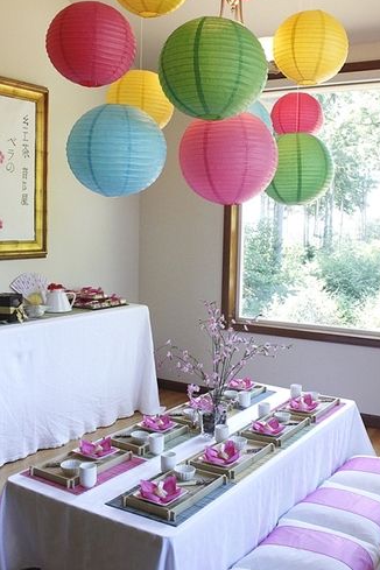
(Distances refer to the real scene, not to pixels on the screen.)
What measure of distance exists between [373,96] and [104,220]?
2.01 meters

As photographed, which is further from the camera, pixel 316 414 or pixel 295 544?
pixel 316 414

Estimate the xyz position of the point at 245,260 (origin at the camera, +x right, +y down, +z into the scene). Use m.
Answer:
(0.40, -0.18, 4.98)

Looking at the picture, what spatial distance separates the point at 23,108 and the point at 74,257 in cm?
104

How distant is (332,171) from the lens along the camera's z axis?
2.74 meters

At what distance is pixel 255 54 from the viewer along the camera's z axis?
209cm

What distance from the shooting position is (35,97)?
4225 mm

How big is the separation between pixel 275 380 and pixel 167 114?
7.85ft

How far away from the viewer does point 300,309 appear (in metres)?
4.74

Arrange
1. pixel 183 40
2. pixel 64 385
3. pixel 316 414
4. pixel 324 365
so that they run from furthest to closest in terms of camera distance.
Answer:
pixel 324 365 → pixel 64 385 → pixel 316 414 → pixel 183 40

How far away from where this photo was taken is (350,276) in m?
4.55

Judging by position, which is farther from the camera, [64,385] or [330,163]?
[64,385]

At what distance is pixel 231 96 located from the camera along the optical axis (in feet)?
6.84

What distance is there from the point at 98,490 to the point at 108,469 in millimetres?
163

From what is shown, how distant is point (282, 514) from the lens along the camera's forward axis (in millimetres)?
2627

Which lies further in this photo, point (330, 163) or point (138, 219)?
point (138, 219)

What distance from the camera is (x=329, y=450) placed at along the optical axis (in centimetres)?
303

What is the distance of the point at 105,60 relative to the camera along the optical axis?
7.84 ft

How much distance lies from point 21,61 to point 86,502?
2.90 meters

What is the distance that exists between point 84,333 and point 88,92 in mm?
1734

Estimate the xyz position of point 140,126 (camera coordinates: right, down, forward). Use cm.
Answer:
(-17, -55, 240)

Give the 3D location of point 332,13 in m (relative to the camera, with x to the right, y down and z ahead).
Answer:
(0.84, -1.60, 4.04)

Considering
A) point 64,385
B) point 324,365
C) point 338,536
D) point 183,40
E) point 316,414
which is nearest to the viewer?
point 183,40
